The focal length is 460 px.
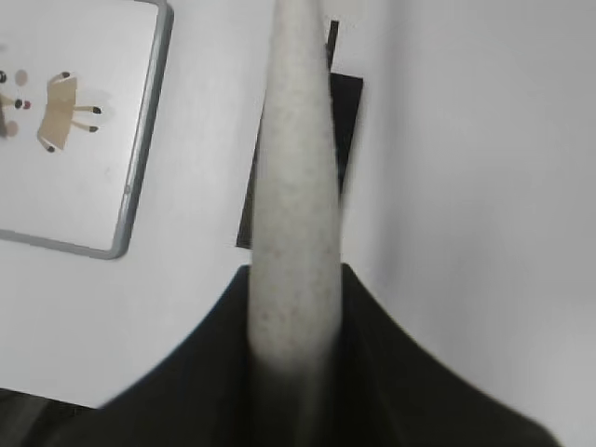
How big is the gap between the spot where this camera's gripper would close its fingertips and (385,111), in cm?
29.7

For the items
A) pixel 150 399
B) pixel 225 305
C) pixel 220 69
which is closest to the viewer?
pixel 150 399

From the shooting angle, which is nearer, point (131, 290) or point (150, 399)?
point (150, 399)

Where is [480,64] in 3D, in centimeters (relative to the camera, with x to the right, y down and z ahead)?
(15.2, -11.9, 38.6)

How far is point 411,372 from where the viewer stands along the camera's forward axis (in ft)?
0.237

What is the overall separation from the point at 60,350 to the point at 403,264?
0.308 metres

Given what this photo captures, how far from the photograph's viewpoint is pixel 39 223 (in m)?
0.389

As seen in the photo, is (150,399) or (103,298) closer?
(150,399)

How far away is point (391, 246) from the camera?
0.399m

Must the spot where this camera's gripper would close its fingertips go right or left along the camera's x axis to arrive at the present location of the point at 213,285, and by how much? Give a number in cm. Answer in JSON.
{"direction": "left", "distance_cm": 7.4}

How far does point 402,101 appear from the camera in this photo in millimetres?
388

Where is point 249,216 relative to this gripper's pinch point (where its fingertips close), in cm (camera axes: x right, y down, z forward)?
(-4.3, -1.7, 27.1)

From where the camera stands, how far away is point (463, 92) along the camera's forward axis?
388mm

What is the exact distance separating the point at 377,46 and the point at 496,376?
1.008 ft

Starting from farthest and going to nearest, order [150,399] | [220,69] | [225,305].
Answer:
[220,69] → [225,305] → [150,399]

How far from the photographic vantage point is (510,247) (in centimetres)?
40.0

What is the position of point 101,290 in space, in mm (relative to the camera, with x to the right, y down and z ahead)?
(-172, 72, 397)

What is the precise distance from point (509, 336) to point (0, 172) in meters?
0.459

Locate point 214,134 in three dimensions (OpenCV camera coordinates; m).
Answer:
(-0.072, -0.061, 0.388)

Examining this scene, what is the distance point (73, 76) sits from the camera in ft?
1.247

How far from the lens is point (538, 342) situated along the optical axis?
40.8 centimetres

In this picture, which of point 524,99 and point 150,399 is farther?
point 524,99

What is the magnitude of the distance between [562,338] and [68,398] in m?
0.438

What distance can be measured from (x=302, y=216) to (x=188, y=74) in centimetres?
33.5

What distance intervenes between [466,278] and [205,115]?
266 millimetres

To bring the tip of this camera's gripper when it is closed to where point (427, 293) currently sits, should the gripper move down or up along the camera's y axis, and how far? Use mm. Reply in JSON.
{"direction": "down", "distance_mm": 51}

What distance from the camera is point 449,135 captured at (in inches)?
15.38
